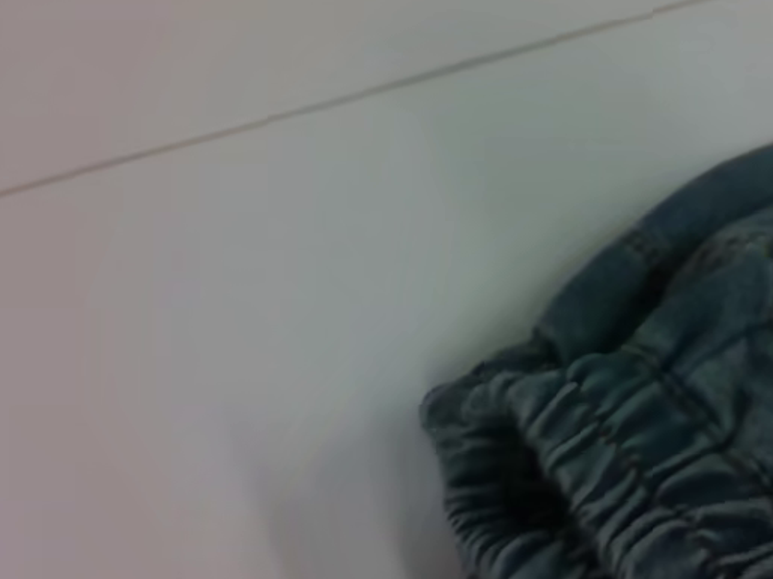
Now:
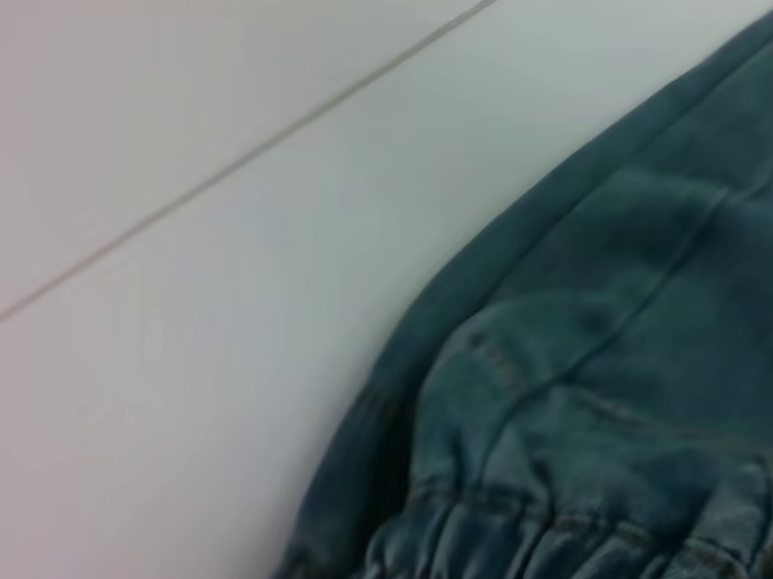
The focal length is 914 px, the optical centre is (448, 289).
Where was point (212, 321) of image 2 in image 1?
[481, 169]
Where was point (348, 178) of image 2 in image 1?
[633, 79]
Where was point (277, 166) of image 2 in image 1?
[566, 52]
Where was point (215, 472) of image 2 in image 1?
[462, 299]
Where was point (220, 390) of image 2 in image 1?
[478, 229]
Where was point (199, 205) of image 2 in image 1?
[486, 67]
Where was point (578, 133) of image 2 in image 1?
out of view
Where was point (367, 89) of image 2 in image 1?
[665, 8]
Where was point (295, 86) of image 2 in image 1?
out of view
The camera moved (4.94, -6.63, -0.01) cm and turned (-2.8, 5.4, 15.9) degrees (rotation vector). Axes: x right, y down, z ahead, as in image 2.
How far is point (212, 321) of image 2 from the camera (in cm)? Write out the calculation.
Match in image 1: (481, 169)
Lens distortion: small
Without the rotation = (481, 169) rotated by (2.8, -5.4, -15.9) degrees = (355, 131)
Parallax in y = 131 - 321 = -190 px
Pixels from centre = 131 - 289 = -158 px
Depth = (focal length × move down - pixels from centre × move ahead) / parallax = (914 × (-6.63) - (-158) × (-0.01)) / (-190) = (-6059.82 - 1.58) / (-190) = -6061.4 / (-190) = 31.9 cm
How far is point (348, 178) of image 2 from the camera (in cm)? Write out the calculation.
Match in image 1: (633, 79)
Lens distortion: small
Without the rotation = (633, 79) rotated by (2.8, -5.4, -15.9) degrees = (477, 3)
Parallax in y = 3 - 178 = -175 px
Pixels from centre = 3 - 289 = -286 px
Depth = (focal length × move down - pixels from centre × move ahead) / parallax = (914 × (-6.63) - (-286) × (-0.01)) / (-175) = (-6059.82 - 2.86) / (-175) = -6062.68 / (-175) = 34.6 cm
